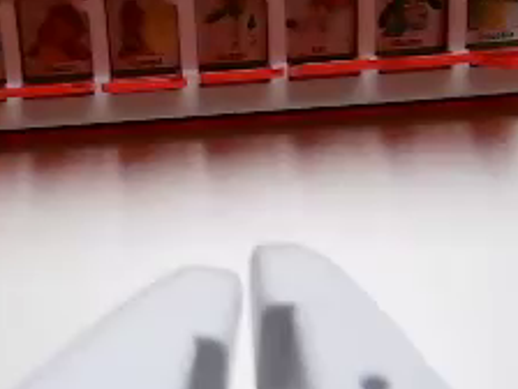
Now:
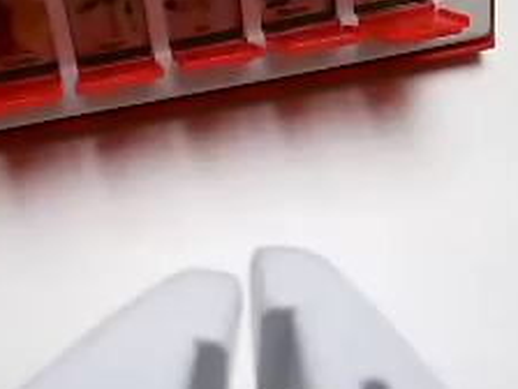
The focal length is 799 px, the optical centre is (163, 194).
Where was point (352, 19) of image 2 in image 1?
[463, 52]
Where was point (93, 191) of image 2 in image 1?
[199, 189]
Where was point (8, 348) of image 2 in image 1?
[104, 317]
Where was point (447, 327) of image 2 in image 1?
out of view
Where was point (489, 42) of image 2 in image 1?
out of view
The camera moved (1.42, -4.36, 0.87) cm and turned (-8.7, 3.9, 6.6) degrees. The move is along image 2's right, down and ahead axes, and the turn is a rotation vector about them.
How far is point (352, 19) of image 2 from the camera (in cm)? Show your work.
In image 1: (463, 52)
Lens distortion: small
With the camera's turn undone = (463, 52) rotated by (8.7, -3.9, -6.6) degrees = (388, -104)
Parallax in y = -104 - 19 = -123 px
Pixels from centre = -104 - 194 = -298 px
Depth = (focal length × move down - pixels from centre × move ahead) / parallax = (799 × (-4.36) - (-298) × 0.87) / (-123) = (-3483.64 - (-259.26)) / (-123) = -3224.38 / (-123) = 26.2 cm
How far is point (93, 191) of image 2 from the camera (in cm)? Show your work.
In image 1: (199, 189)
Lens distortion: small
With the camera's turn undone = (199, 189) rotated by (8.7, -3.9, -6.6) degrees = (137, 66)
Parallax in y = 66 - 191 = -125 px
Pixels from centre = 66 - 194 = -128 px
Depth = (focal length × move down - pixels from centre × move ahead) / parallax = (799 × (-4.36) - (-128) × 0.87) / (-125) = (-3483.64 - (-111.36)) / (-125) = -3372.28 / (-125) = 27.0 cm
